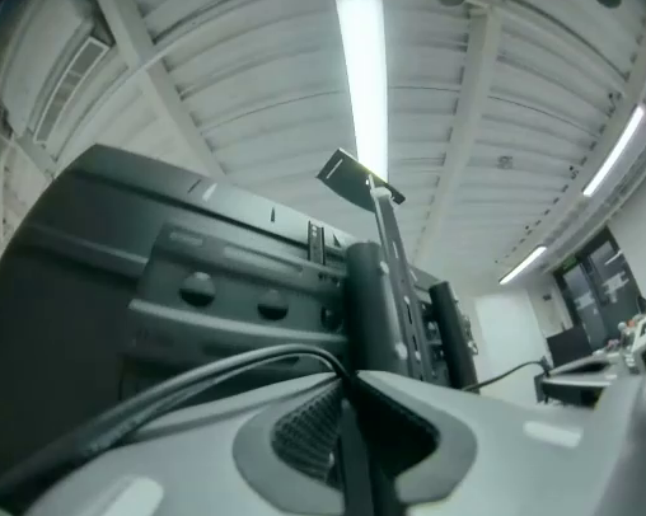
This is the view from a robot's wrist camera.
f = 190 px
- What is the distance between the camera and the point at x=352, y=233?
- Roughly 2.29 m.
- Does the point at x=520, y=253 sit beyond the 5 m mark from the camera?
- No
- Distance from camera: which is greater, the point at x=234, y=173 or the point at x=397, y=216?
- The point at x=397, y=216 is farther.
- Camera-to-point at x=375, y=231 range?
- That's 2.27 m.
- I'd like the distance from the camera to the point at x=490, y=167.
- Somewhere near 1.40 m.
